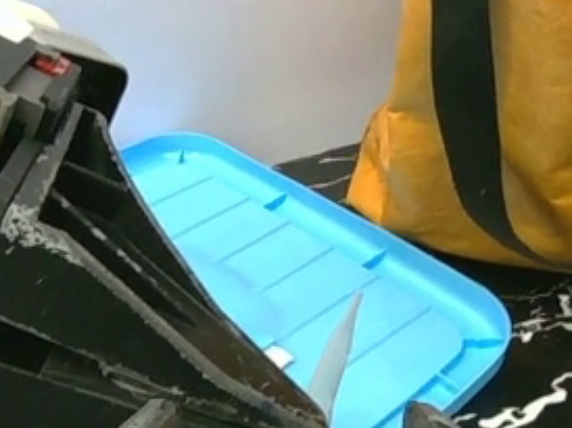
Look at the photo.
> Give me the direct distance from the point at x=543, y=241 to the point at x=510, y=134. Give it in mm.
67 millimetres
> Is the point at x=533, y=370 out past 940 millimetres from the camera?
no
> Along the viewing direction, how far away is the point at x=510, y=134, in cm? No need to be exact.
43 centimetres
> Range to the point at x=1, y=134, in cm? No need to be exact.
15 centimetres
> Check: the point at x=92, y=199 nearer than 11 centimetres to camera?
no
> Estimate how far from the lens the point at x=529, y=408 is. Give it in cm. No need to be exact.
41 centimetres
